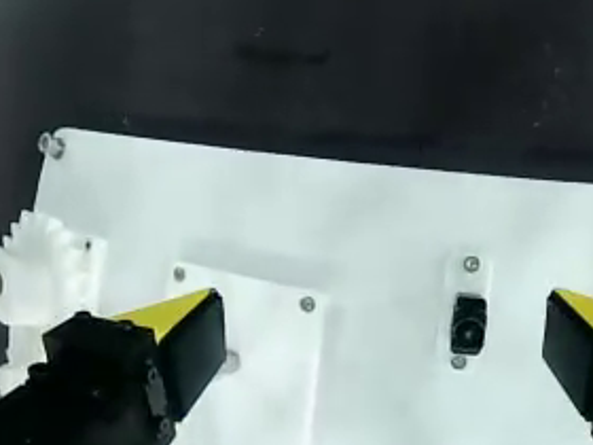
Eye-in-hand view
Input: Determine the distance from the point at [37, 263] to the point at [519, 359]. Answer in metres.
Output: About 0.186 m, straight-line.
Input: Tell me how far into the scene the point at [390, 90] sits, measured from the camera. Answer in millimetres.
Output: Estimated at 158 mm.
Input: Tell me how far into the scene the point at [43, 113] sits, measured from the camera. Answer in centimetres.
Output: 21.9 cm.
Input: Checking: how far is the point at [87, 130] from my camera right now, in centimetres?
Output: The point at [87, 130] sits about 20.5 cm away.
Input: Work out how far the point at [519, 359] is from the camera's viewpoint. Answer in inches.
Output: 5.0 in or so.
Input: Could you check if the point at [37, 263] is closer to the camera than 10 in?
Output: Yes
